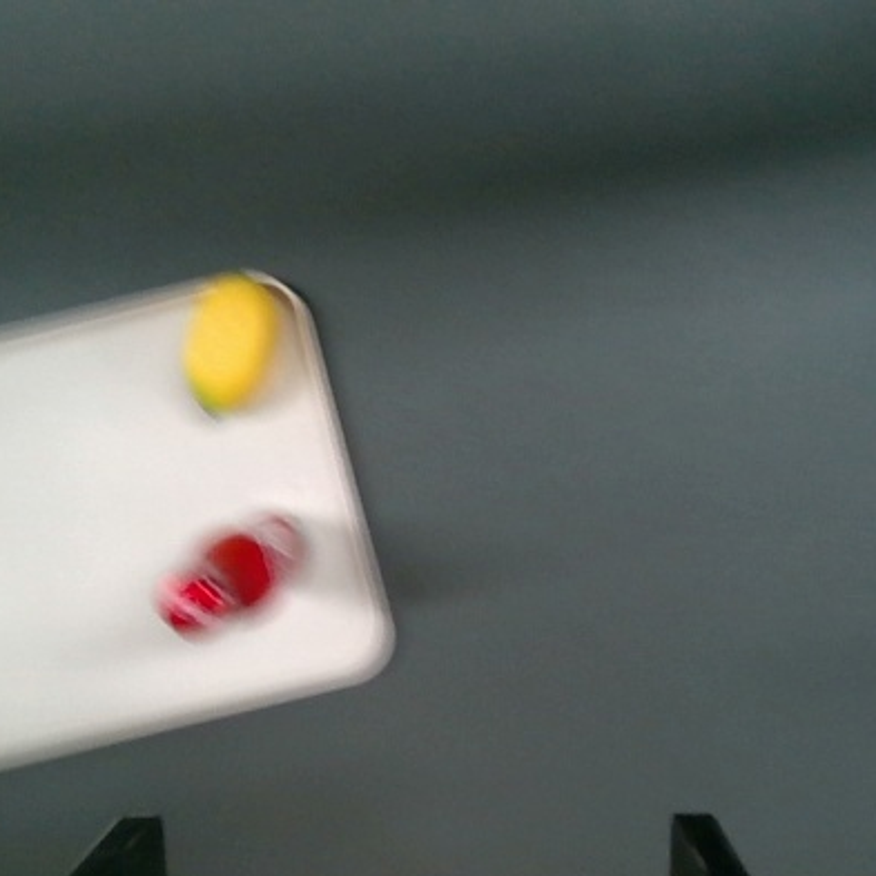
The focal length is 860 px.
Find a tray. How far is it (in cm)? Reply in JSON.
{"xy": [32, 560], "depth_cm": 56.8}
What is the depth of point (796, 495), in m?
0.586
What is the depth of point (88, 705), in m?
0.583
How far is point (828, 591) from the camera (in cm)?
59.7
